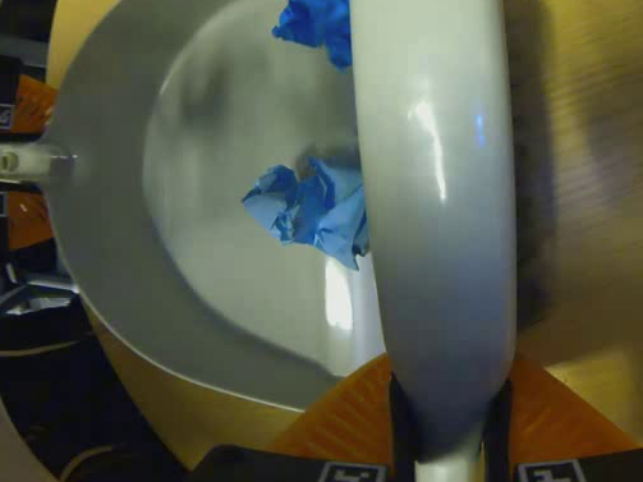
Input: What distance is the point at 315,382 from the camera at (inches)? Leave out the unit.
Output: 7.7
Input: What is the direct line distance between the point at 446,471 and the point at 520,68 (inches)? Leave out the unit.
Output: 6.2
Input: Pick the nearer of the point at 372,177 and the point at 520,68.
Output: point at 372,177
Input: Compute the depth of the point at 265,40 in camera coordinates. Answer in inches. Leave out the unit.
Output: 6.7
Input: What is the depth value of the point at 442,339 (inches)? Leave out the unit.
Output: 3.6
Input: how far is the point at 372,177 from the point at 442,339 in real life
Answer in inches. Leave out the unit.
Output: 1.8
